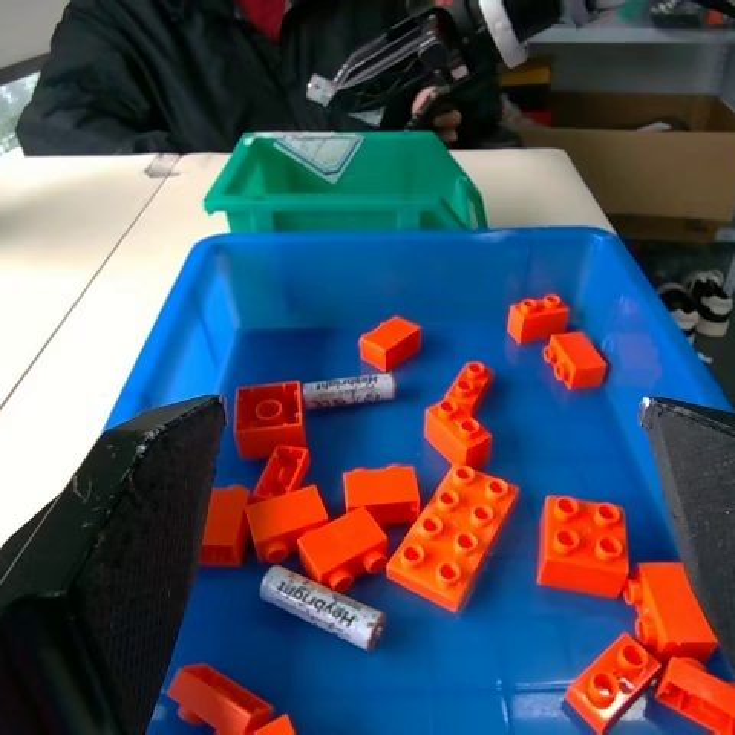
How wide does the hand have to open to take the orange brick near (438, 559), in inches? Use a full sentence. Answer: The real width of the orange brick near (438, 559) is roughly 1.1 in.
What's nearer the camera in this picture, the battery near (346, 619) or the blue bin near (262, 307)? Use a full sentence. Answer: Between the battery near (346, 619) and the blue bin near (262, 307), the one closer to the camera is the battery.
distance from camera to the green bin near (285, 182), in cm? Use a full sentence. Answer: From the viewpoint of this photo, the green bin near (285, 182) is 44.0 cm away.
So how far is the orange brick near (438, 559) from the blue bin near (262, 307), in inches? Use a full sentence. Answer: Between the orange brick near (438, 559) and the blue bin near (262, 307), the distance is 7.5 in.
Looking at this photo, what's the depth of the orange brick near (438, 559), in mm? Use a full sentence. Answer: In this image, the depth of the orange brick near (438, 559) is roughly 224 mm.
